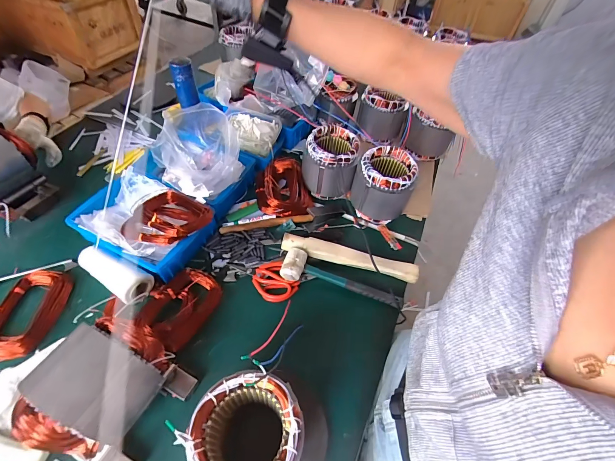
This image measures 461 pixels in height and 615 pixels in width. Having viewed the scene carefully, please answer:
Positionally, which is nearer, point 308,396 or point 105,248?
point 308,396

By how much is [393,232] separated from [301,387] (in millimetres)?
454

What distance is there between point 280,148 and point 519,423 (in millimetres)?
926

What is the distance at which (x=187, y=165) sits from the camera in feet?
2.231

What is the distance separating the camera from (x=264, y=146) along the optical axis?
0.867 m

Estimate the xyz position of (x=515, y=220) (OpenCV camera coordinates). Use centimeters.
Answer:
(15.0, -0.7, 21.6)

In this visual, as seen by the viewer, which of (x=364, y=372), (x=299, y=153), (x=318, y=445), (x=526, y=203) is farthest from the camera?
(x=299, y=153)

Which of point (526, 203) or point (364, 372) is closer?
point (526, 203)

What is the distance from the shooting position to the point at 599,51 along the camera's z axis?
19.1cm

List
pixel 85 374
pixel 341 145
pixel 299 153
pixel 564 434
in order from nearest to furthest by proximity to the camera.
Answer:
pixel 564 434 < pixel 85 374 < pixel 341 145 < pixel 299 153

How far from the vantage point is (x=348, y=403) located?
56.6cm

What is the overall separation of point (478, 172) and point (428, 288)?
79.9cm

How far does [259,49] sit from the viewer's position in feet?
1.314

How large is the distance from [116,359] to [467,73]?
1.795 feet

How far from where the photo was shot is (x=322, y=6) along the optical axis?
0.375m

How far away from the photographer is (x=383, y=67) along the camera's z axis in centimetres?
37.6

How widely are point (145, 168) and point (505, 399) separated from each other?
33.29 inches

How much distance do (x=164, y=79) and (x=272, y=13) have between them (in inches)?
45.75

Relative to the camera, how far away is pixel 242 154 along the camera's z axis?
83.5 centimetres

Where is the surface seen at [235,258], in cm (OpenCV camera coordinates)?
(-17.7, 6.8, 73.8)

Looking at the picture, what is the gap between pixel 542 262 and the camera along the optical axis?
0.185 m

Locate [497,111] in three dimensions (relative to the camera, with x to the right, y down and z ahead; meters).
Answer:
(0.164, -0.103, 0.261)

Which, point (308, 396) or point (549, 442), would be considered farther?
point (308, 396)
